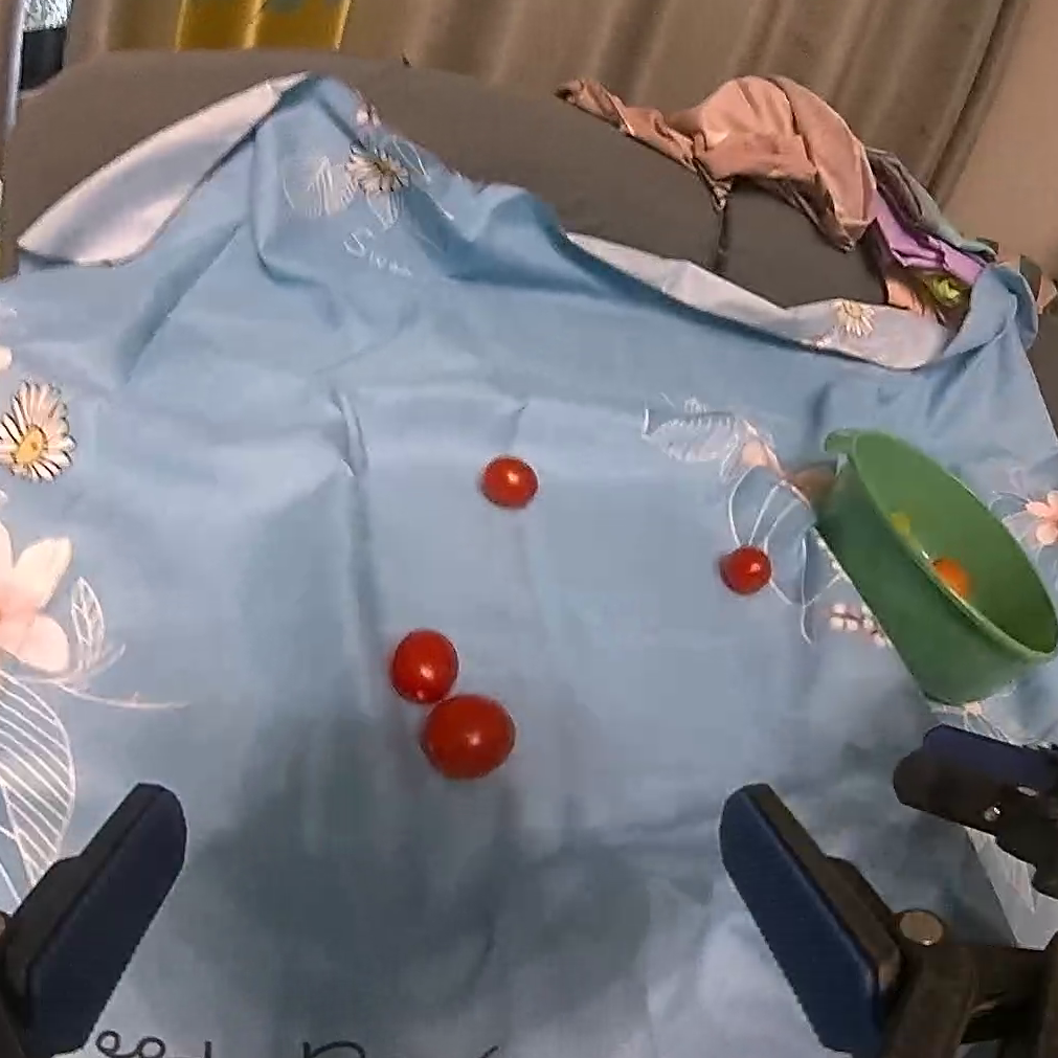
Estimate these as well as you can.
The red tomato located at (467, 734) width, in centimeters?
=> 3.2
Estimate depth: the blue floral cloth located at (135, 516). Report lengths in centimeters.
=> 26.5
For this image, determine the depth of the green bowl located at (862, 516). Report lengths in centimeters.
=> 31.3
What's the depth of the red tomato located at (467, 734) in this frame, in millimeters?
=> 216
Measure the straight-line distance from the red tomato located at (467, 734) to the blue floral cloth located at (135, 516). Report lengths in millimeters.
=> 180
